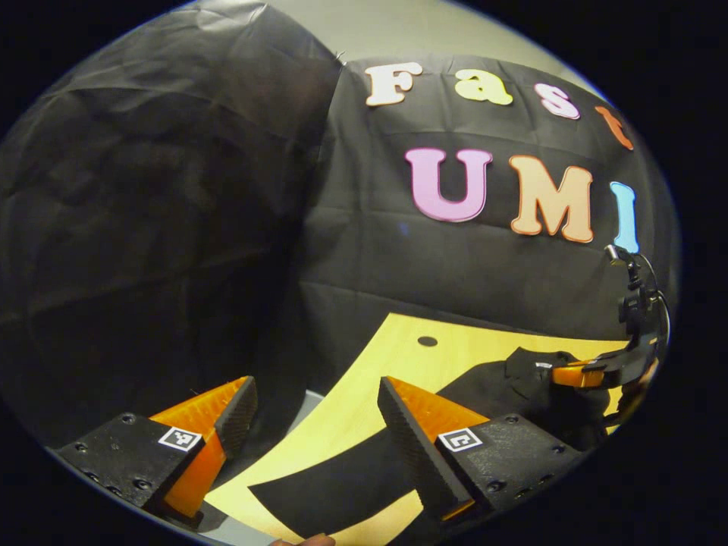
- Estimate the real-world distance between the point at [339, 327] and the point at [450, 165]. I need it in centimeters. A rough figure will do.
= 88
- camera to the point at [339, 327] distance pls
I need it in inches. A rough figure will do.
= 41
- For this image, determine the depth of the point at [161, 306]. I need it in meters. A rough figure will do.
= 0.29
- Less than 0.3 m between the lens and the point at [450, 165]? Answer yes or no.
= no
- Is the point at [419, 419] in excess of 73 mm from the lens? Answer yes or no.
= yes
